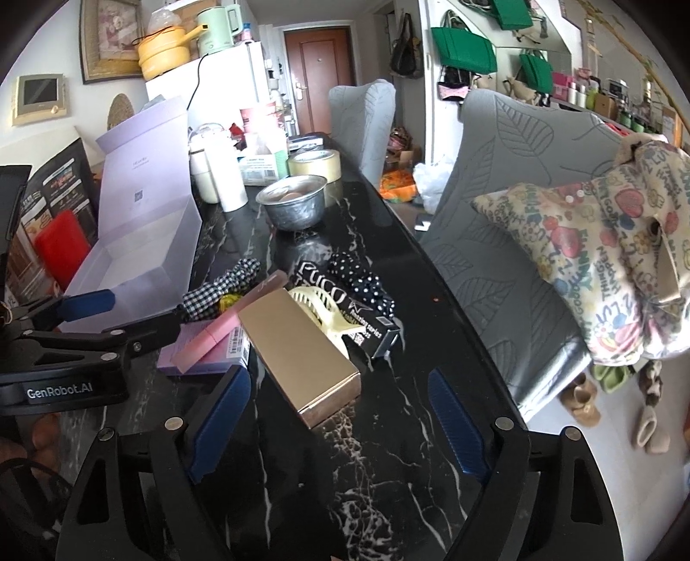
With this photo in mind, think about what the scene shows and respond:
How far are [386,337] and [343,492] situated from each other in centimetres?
11.1

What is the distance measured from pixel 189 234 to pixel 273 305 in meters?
0.235

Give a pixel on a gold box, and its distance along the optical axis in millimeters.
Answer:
(296, 348), 170 millimeters

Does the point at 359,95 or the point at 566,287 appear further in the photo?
the point at 359,95

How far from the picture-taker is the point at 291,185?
1.190 ft

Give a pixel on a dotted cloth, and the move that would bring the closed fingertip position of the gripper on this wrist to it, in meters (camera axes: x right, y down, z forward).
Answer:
[365, 284], offset (0.022, -0.046, 0.096)

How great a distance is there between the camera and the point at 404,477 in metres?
0.134

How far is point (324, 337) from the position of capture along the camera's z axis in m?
0.175

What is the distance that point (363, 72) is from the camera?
8.191ft

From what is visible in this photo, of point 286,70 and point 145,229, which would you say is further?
point 286,70

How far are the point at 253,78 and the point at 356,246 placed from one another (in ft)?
3.166

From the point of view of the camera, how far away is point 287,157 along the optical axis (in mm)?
480

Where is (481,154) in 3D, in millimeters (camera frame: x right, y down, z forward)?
(242, -238, 358)

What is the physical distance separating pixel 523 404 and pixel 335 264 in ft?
1.011

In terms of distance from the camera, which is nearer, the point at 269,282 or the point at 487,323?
the point at 269,282

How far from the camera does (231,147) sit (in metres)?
0.375

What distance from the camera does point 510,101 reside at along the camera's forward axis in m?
0.292

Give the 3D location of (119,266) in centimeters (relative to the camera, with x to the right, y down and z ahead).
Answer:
(-39.6, -5.0, 35.5)

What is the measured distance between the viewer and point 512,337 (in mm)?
303

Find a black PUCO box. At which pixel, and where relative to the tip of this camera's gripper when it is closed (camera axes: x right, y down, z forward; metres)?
(345, 311), offset (0.004, -0.024, 0.077)
